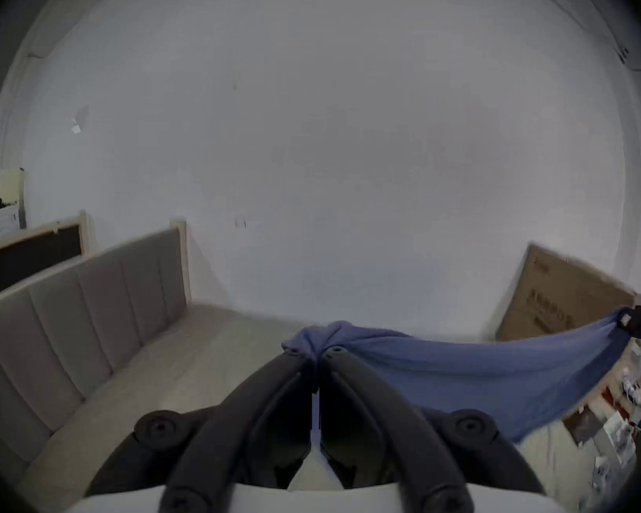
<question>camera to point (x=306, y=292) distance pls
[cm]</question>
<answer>Approximately 85.6 centimetres</answer>
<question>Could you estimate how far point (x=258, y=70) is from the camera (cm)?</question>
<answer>Approximately 60.9 centimetres</answer>
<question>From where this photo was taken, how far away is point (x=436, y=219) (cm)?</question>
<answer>Approximately 72.9 centimetres</answer>
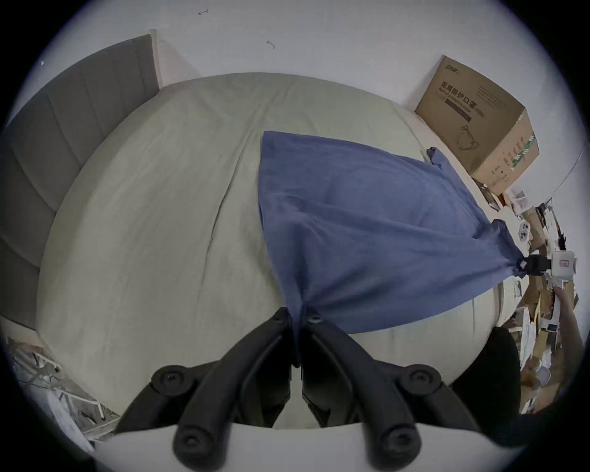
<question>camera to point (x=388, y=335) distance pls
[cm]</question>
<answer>Approximately 17.8 centimetres</answer>
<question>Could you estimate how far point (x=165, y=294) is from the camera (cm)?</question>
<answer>Approximately 15.9 centimetres</answer>
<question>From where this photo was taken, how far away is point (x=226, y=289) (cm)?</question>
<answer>Approximately 17.6 centimetres</answer>
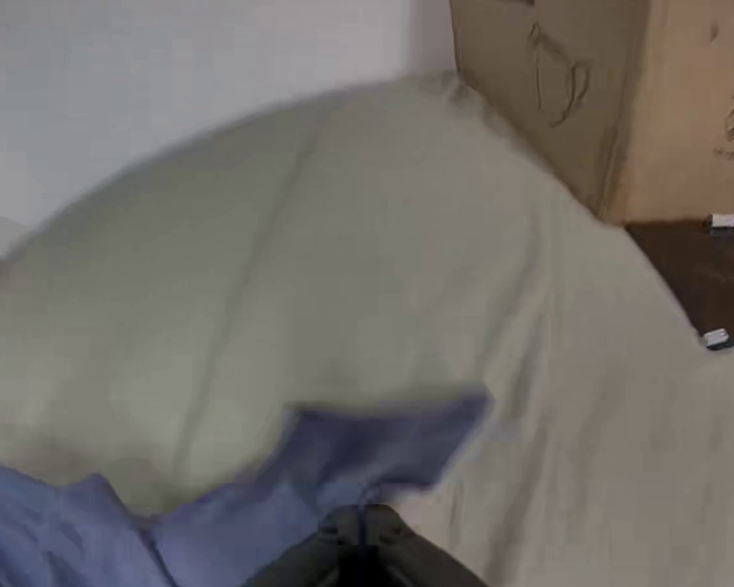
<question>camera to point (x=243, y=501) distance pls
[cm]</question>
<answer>Approximately 21.9 centimetres</answer>
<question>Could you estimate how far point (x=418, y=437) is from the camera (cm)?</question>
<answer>Approximately 23.6 centimetres</answer>
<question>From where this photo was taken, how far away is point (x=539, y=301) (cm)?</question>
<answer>Approximately 29.1 centimetres</answer>
